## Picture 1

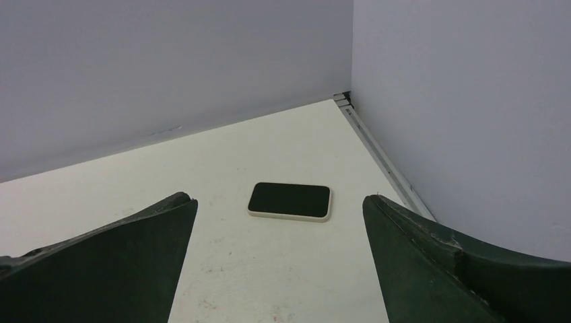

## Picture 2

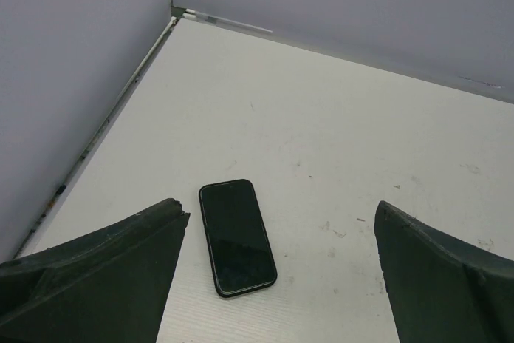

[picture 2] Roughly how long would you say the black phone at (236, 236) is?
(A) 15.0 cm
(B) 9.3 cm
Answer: (A) 15.0 cm
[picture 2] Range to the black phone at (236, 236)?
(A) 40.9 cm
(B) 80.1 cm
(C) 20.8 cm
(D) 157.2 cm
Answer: (A) 40.9 cm
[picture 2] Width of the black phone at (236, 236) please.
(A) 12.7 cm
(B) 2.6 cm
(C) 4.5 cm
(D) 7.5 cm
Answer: (D) 7.5 cm
